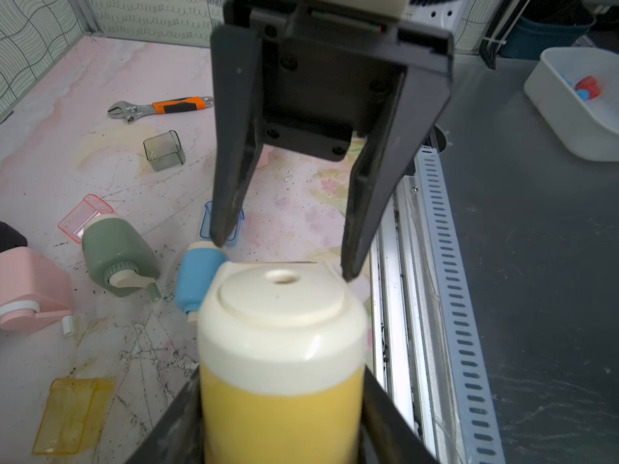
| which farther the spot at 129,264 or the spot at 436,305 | the spot at 436,305 |
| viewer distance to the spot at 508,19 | 61.9 centimetres |
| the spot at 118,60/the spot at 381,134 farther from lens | the spot at 118,60 |
